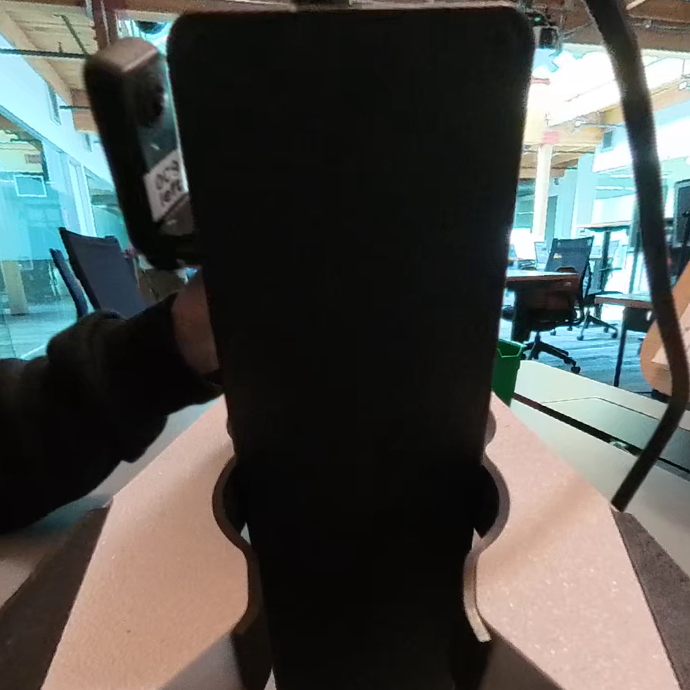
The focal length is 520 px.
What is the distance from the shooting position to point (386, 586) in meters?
0.101

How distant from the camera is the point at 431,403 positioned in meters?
0.090

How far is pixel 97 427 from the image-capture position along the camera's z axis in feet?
1.178

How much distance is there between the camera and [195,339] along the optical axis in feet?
1.095

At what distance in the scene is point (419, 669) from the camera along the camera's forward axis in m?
0.107

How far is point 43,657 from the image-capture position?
0.061 meters

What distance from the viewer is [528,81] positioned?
7.7 cm

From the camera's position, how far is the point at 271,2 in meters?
5.050

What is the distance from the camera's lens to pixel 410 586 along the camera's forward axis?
101 millimetres
